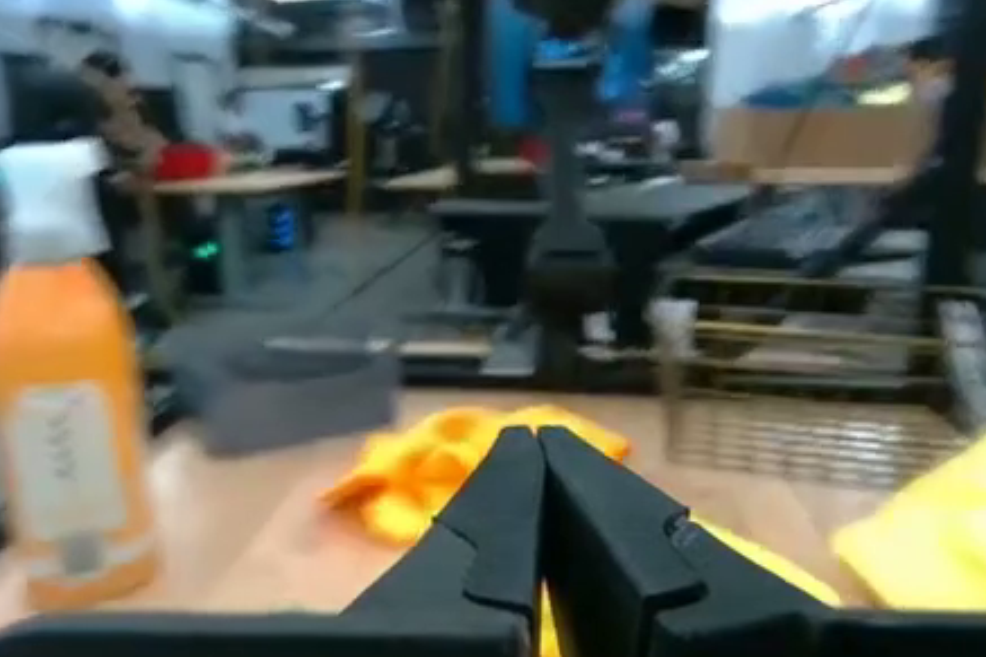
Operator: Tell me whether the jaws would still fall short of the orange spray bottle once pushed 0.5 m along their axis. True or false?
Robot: False.
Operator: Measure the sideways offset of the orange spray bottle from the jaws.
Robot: 0.226 m to the left to line up with the orange spray bottle.
